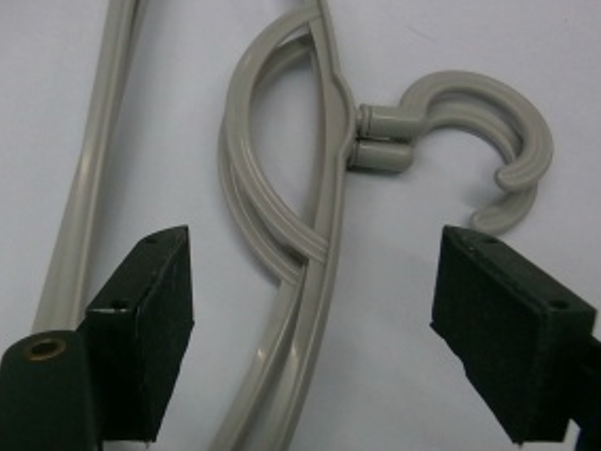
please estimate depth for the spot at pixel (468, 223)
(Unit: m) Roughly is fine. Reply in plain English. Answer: The depth of the spot at pixel (468, 223) is 0.19 meters.
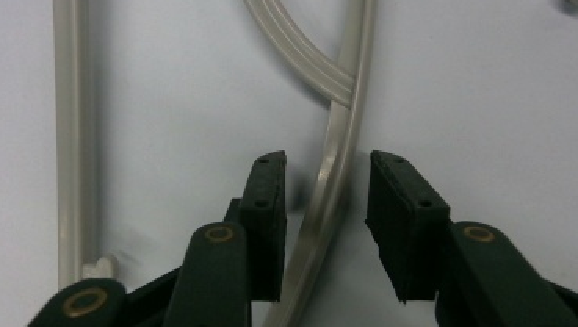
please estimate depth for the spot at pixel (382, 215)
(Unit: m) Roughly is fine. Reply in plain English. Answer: The depth of the spot at pixel (382, 215) is 0.08 meters.
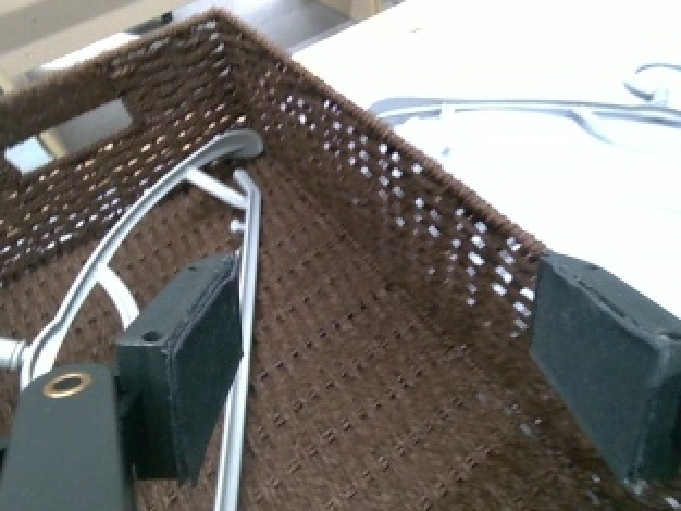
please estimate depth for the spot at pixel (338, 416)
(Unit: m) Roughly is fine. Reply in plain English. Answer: The depth of the spot at pixel (338, 416) is 0.25 meters.
